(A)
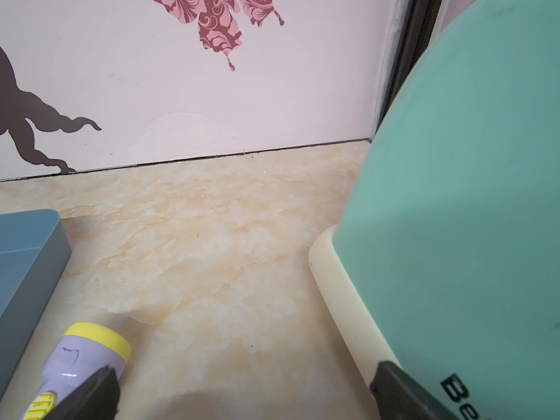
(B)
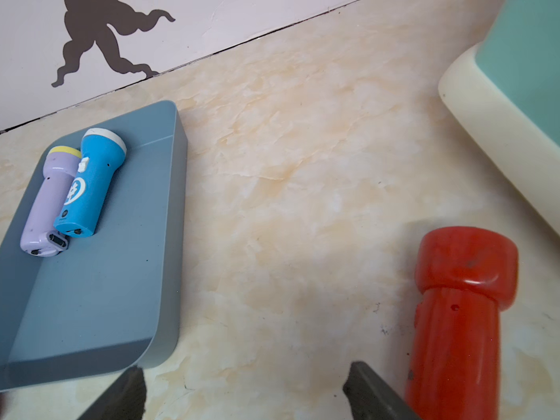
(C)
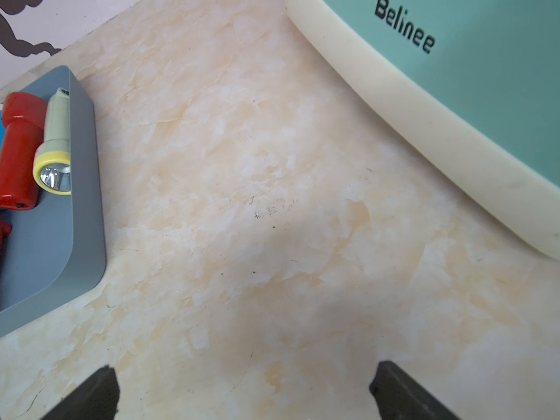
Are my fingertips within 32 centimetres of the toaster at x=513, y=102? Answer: yes
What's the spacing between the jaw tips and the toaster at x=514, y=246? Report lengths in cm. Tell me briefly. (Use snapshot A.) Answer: Roughly 9.9 centimetres.
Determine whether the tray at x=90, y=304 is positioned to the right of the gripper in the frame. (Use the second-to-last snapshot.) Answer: no
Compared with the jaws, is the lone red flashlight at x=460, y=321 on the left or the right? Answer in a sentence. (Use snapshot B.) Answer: I'm going with right.
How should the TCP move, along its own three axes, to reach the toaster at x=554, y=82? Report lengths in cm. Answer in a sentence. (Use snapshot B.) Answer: 16.3 centimetres right, 9.1 centimetres up and 9.9 centimetres forward to get there.
